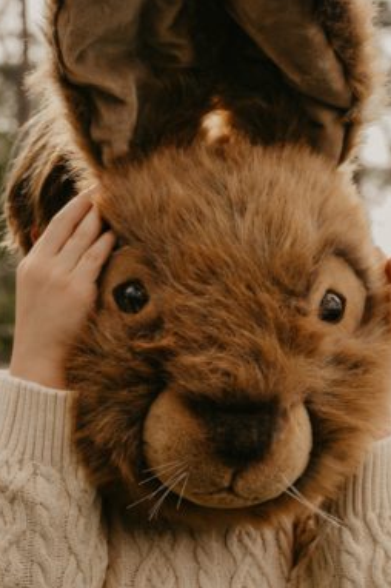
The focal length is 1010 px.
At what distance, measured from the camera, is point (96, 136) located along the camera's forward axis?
5.28ft

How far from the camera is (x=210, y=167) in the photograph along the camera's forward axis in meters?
1.54

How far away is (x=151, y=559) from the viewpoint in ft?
5.34

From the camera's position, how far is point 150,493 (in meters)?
1.48

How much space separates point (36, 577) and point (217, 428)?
405 mm

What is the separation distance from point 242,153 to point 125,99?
0.67 ft

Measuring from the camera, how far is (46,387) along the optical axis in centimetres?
156

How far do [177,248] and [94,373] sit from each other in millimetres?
224

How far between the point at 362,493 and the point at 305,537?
153mm

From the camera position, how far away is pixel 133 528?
1.63 metres

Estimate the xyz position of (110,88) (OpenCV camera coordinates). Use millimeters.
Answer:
(-133, -321, 1572)

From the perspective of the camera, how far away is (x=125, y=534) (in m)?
1.64

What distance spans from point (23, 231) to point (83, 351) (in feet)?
1.41

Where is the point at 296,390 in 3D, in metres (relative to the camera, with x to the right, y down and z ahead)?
(0.14, 0.13, 1.40)

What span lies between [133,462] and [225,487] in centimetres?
14

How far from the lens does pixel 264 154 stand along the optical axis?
157cm

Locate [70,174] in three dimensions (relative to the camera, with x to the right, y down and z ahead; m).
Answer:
(-0.22, -0.21, 1.75)

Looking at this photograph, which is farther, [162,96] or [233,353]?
[162,96]

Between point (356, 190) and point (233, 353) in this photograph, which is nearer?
point (233, 353)

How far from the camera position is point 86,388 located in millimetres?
1505
